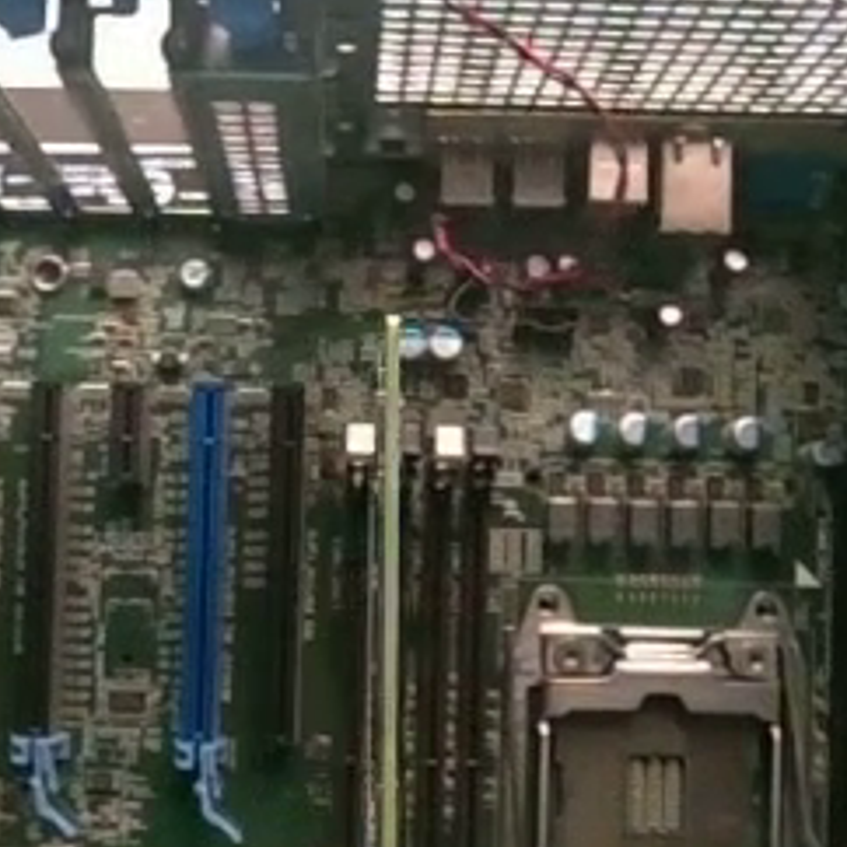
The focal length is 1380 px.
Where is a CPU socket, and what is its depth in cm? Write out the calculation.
Position in the image: (659, 820)
Edge pixels: (513, 786), (804, 795)
Apparent size = sqrt((804 - 513)^2 + (795 - 786)^2) = 291 px
Actual size ≈ 7.4 cm
Distance from the camera = focal length * actual size / apparent size = 1380 * 7.4 / 291 = 35.1 cm
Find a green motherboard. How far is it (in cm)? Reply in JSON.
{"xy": [194, 778], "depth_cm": 35.2}
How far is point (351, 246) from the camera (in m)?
0.36
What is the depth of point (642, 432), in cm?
34.8
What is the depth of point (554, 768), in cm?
34.9
